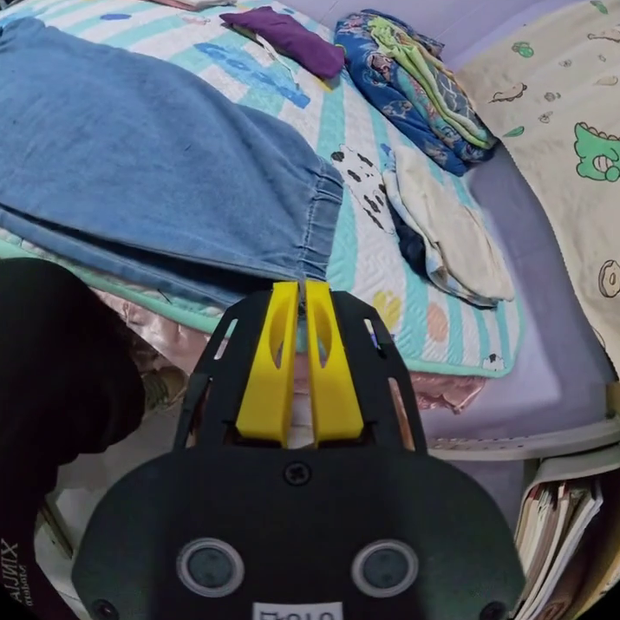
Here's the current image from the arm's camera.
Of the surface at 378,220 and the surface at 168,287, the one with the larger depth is the surface at 378,220.
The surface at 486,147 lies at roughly 0.765m from the camera.
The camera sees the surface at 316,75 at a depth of 0.502m.
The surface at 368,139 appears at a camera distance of 0.540m.
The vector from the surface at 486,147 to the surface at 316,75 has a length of 0.809m.
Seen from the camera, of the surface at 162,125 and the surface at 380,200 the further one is the surface at 380,200.
